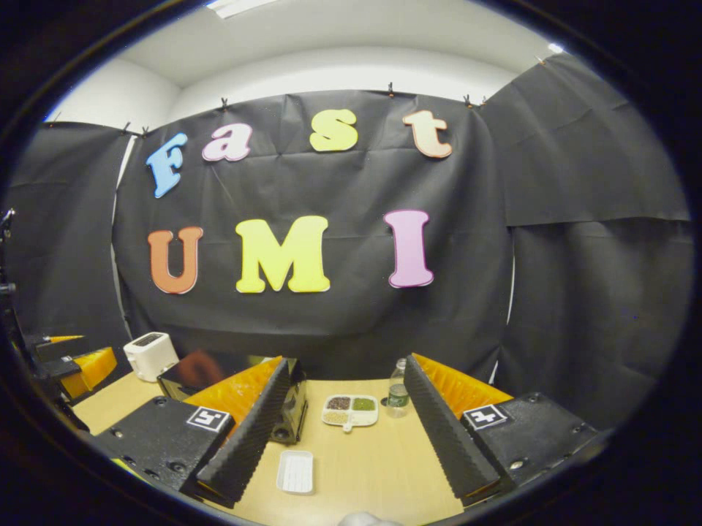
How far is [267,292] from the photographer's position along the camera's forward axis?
77.5 cm

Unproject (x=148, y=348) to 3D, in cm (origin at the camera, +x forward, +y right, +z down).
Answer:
(53.7, -71.3, 34.1)

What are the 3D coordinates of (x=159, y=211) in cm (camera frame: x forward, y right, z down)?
(73.1, -81.7, -26.0)

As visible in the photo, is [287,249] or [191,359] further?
[287,249]

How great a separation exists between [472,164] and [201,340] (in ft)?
4.362

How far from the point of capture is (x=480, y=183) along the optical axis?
29.86 inches

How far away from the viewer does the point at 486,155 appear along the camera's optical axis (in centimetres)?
75.1

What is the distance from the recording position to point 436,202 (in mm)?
759

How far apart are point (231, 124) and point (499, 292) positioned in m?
1.352

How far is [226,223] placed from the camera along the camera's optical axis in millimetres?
772

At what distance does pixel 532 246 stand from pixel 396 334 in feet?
1.953

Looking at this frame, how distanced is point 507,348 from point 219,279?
1.139m

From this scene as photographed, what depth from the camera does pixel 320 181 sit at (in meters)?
0.785

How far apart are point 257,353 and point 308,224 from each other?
57.2 centimetres

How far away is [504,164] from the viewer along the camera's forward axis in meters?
0.697

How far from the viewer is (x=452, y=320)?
763mm

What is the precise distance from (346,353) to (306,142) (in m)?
0.911

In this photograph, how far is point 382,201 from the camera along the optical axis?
78.1 centimetres

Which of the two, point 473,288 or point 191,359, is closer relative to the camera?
point 191,359

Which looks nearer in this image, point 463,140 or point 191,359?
point 191,359

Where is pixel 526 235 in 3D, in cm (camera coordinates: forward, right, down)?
(64.7, 61.5, -11.1)
